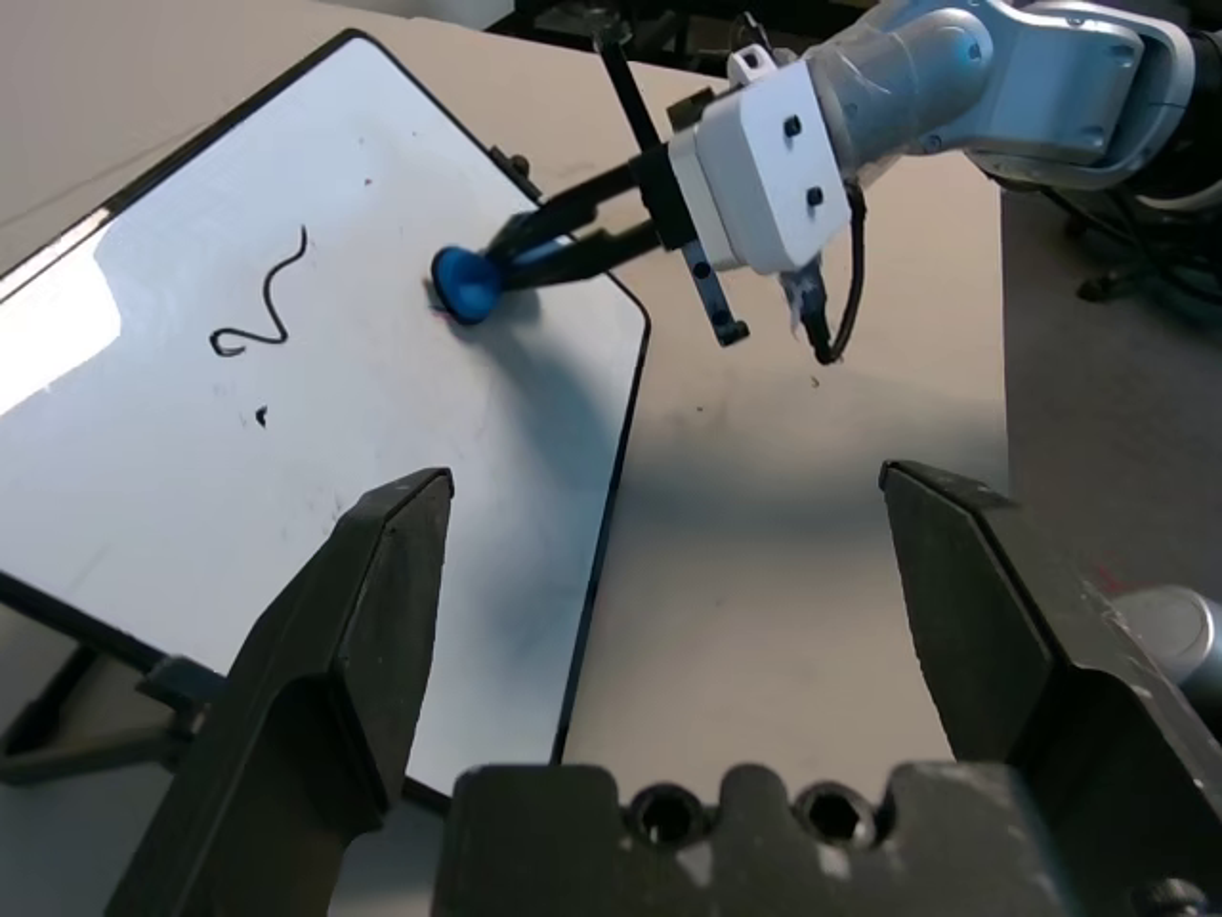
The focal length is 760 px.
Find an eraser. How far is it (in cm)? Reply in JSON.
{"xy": [461, 281], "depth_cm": 13.6}
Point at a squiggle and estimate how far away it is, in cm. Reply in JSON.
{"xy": [266, 295], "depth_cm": 10.7}
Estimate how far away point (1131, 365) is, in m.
0.815
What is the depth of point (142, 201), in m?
0.099
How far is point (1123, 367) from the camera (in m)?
0.812
